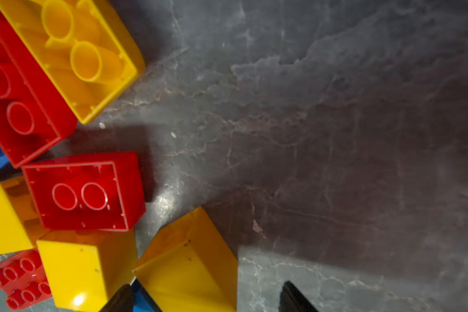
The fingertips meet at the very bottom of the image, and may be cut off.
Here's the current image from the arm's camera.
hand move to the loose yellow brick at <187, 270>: left: 8 mm, up: 15 mm, forward: 1 mm
